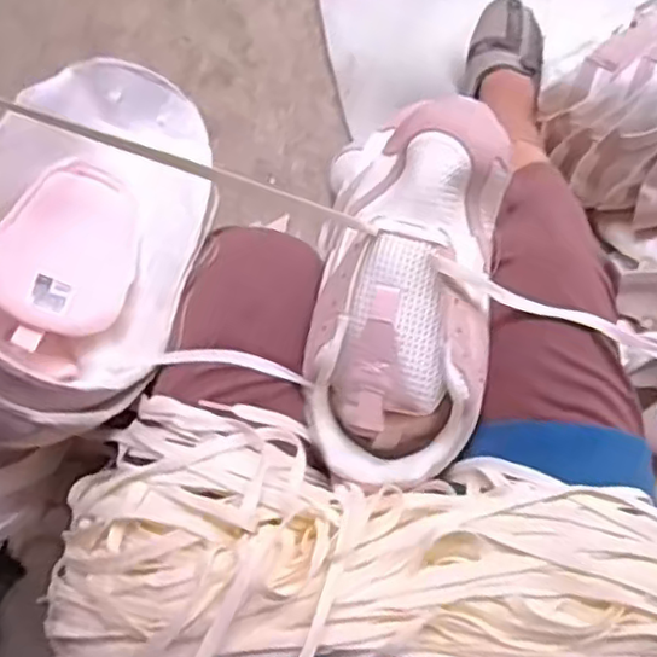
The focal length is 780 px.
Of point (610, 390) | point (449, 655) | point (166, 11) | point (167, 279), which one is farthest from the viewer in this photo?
point (166, 11)

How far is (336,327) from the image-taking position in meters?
0.465

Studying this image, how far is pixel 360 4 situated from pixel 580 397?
0.741 metres

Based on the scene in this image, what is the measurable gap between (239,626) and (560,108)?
24.81 inches

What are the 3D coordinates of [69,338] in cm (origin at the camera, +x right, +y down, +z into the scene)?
(-17.4, 0.8, 54.8)

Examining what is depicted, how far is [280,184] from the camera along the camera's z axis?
3.127 ft

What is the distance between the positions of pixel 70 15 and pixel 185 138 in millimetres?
638

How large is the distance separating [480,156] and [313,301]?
13.9 cm

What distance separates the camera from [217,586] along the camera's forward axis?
40.0cm

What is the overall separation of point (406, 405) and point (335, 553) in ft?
0.319

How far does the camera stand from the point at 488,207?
498mm

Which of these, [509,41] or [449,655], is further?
[509,41]

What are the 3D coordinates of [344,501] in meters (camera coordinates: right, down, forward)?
(0.012, 0.104, 0.464)

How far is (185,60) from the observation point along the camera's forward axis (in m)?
1.003

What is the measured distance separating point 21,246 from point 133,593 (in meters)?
0.239

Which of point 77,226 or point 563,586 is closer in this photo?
point 563,586

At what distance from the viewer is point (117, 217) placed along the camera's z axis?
0.555 metres

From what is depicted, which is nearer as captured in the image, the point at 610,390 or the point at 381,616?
the point at 381,616

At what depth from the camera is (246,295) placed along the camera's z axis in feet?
1.640

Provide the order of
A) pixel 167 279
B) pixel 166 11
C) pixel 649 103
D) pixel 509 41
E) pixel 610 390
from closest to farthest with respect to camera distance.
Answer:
pixel 610 390, pixel 167 279, pixel 649 103, pixel 509 41, pixel 166 11

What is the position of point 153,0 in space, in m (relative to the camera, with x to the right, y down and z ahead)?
(-0.226, -0.435, 1.069)

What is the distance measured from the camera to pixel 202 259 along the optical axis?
1.736ft

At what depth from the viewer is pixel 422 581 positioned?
0.424m
